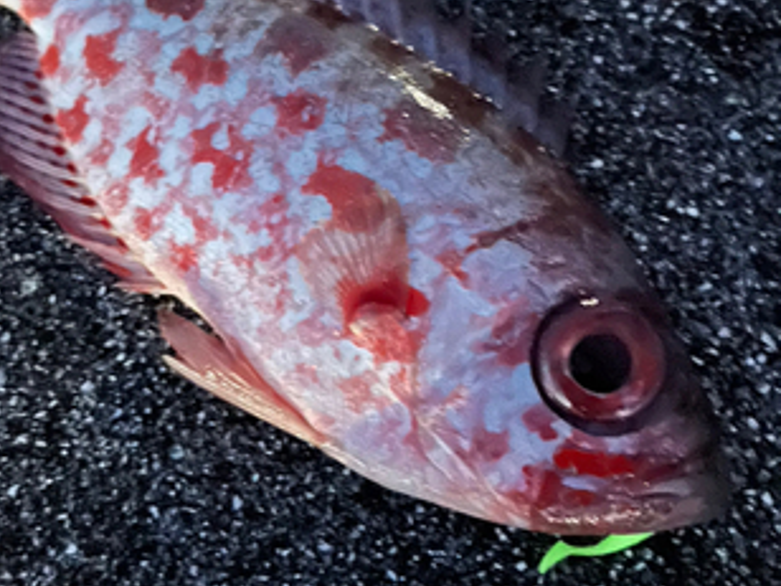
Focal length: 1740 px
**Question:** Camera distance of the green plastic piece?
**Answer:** ~386 mm.

